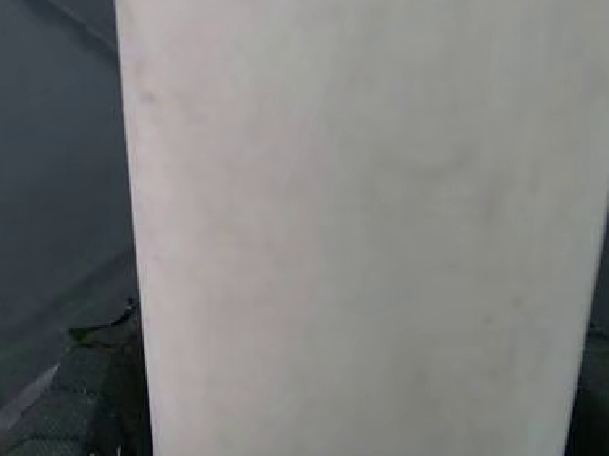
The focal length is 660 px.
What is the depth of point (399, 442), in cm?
5.4
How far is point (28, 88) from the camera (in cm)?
27.9
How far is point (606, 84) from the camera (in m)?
0.054
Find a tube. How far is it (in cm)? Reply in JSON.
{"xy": [362, 246], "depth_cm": 5.2}
